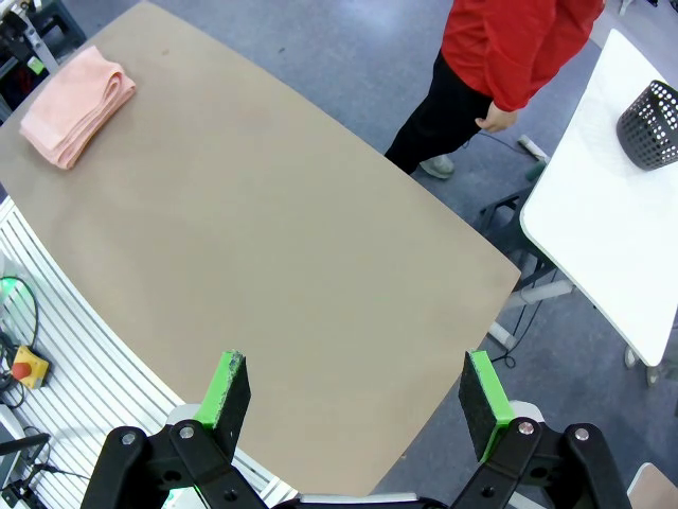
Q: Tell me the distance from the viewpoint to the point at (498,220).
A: 1.7m
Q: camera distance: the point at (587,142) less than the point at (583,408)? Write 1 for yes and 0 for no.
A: 1
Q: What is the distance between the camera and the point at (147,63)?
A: 0.7m
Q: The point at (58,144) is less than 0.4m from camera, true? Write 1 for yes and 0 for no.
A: 0
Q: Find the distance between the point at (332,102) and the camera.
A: 1.8m
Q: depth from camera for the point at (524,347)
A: 1.7m
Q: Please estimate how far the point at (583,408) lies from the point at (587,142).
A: 1.5m
